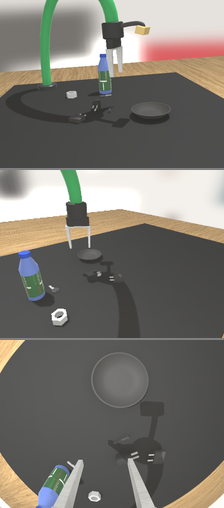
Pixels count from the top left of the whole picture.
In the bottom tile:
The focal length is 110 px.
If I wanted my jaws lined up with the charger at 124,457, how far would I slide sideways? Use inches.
1.7in right.
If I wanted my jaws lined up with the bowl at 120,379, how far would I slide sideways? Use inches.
1.2in right.
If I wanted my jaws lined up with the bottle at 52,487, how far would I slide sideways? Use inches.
5.3in left.
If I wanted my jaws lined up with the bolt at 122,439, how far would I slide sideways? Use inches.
1.5in right.
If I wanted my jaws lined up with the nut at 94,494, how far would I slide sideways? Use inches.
1.7in left.
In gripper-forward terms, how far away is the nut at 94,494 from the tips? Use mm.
Roughly 96mm.
